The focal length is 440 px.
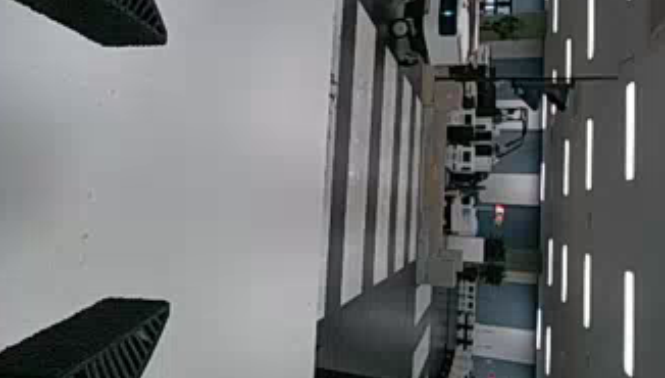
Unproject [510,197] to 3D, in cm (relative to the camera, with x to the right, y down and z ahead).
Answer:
(544.5, 24.4, 1352.9)

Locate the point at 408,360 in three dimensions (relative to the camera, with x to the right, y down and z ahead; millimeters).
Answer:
(1054, 2360, 6199)

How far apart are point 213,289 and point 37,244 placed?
0.549 ft

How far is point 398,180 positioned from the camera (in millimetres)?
4942

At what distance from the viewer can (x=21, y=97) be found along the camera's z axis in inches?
8.62

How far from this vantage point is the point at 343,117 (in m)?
3.035

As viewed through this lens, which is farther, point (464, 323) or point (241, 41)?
point (464, 323)

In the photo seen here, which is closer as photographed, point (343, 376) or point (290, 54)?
point (290, 54)

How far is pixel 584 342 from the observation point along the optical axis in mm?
7633

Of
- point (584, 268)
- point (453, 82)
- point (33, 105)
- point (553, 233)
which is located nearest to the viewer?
point (33, 105)

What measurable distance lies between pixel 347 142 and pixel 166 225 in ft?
9.409

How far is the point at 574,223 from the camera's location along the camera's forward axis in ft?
28.875

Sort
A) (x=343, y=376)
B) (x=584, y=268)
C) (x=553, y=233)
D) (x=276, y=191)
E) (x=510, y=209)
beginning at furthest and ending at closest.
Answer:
1. (x=510, y=209)
2. (x=553, y=233)
3. (x=584, y=268)
4. (x=343, y=376)
5. (x=276, y=191)

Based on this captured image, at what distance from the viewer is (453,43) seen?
429.7 cm

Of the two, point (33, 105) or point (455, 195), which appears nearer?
point (33, 105)

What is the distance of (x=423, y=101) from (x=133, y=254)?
636.5 cm

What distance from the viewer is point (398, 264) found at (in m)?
5.146

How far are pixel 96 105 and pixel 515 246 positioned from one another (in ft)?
47.973

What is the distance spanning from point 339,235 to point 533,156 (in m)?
11.832

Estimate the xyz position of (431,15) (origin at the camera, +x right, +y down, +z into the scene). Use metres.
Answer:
(0.937, -1.644, 4.122)

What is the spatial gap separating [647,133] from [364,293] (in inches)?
153.87

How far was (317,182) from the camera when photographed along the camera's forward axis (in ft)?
1.967

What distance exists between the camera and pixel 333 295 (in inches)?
118.67
